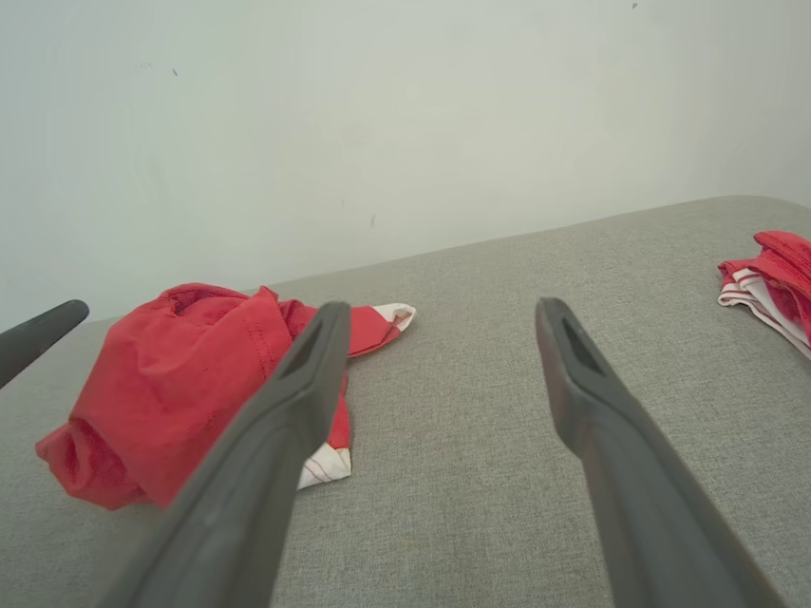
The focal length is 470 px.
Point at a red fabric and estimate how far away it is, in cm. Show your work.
Pixel: (195, 350)
Opposite edges: (76, 496), (237, 292)
Apparent span = sqrt((237 - 76)**2 + (496 - 292)**2) = 260 px
Real span ~ 13.9 cm
Depth = focal length * real span / apparent span = 470 * 13.9 / 260 = 25.1 cm
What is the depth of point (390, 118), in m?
0.602
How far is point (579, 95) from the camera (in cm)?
59.3
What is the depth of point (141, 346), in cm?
24.7
